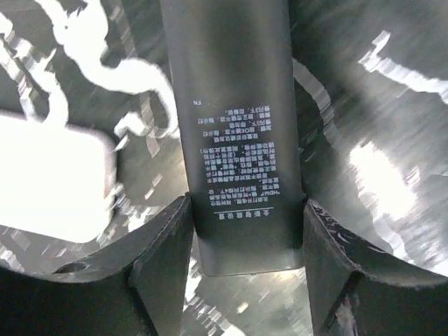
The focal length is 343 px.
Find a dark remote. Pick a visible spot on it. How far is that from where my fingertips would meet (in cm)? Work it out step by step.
Where the fingertips would meet: at (246, 205), depth: about 14.9 cm
Dark remote: at (237, 106), depth: about 12.5 cm
Ahead = object depth - fingertip depth = 12.5 - 14.9 = -2.4 cm
Right of the fingertips: about -0.3 cm
Down from the fingertips: about -3.9 cm
Total distance = sqrt(ahead^2 + right^2 + down^2) = sqrt((-2.4)^2 + (-0.3)^2 + (-3.9)^2) = 4.6 cm
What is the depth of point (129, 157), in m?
0.157
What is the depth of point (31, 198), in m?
0.152
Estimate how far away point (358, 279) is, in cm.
6.7
